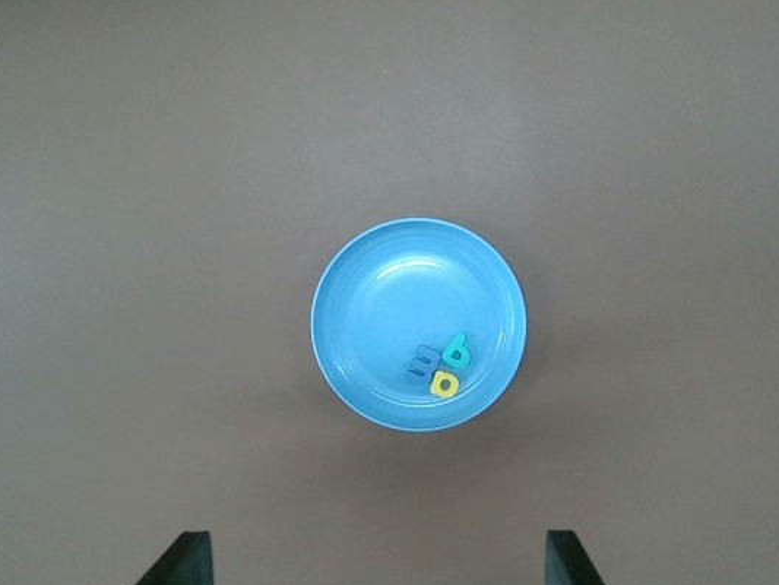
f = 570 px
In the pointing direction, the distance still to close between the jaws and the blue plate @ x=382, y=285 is 0.377 m.
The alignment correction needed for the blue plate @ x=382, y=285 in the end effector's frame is 0.023 m to the left and 0.071 m up.
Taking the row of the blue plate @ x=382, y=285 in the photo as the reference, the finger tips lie below it.
